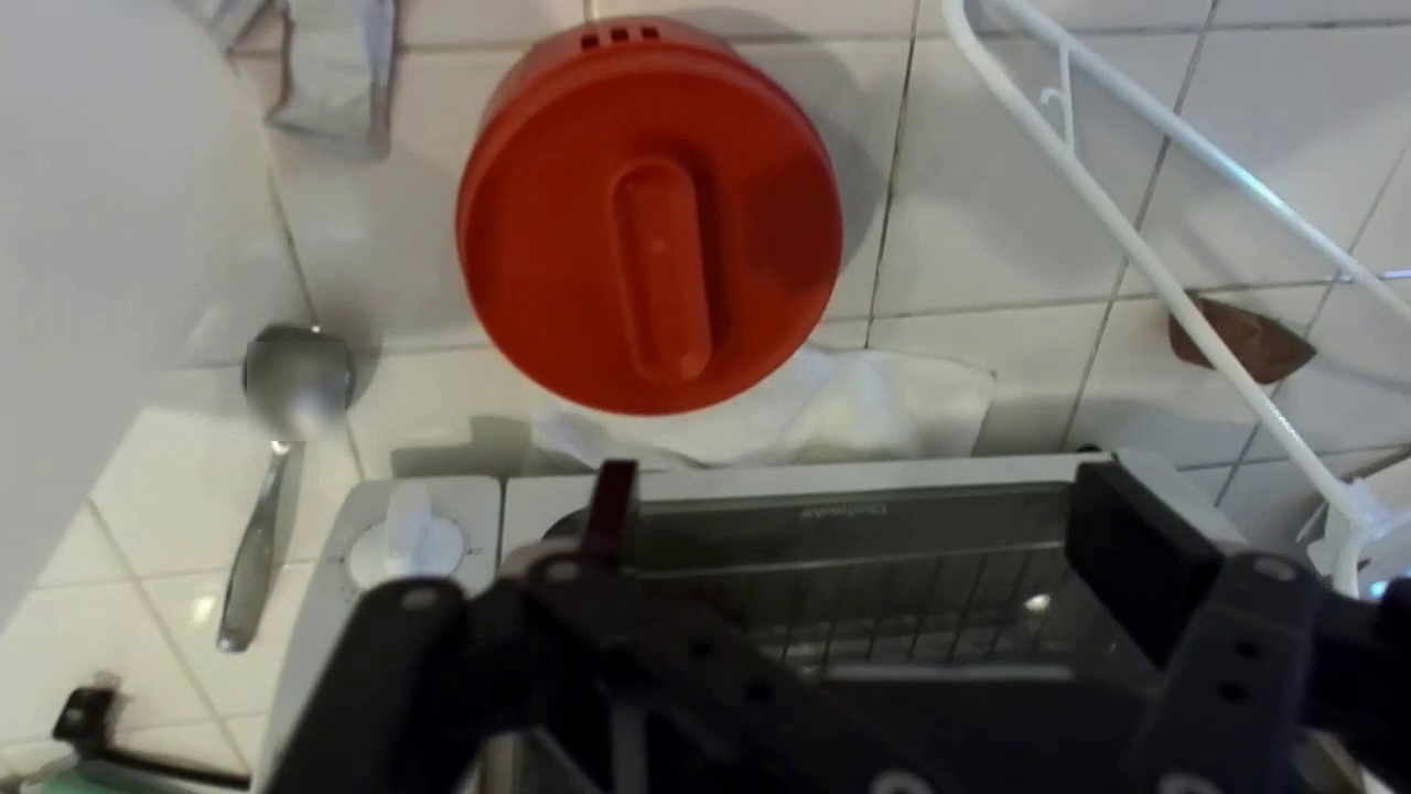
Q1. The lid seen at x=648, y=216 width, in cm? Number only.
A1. 11.2

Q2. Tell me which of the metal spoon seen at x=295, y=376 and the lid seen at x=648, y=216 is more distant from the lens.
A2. metal spoon

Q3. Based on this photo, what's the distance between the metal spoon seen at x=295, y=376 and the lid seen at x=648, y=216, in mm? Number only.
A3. 156

